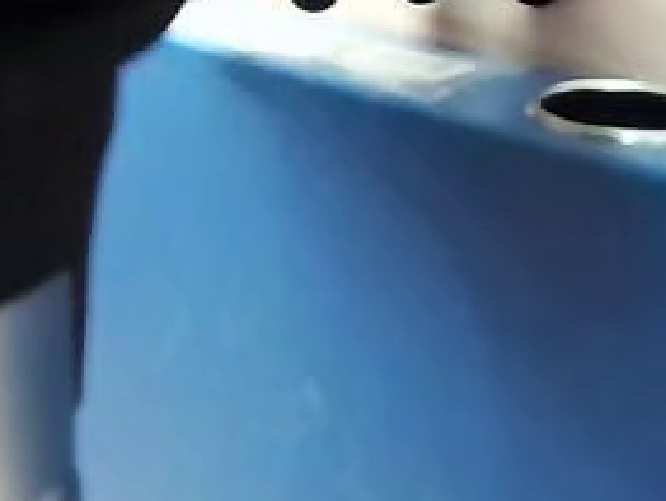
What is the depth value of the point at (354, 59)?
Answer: 12.2 centimeters
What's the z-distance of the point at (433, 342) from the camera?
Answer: 11.2 centimeters
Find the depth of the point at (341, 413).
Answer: 13.0 centimeters
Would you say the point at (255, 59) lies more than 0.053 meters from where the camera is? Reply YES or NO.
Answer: YES
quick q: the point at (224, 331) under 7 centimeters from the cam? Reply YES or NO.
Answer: NO
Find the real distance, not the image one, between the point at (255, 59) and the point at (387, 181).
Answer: 3.0 centimeters
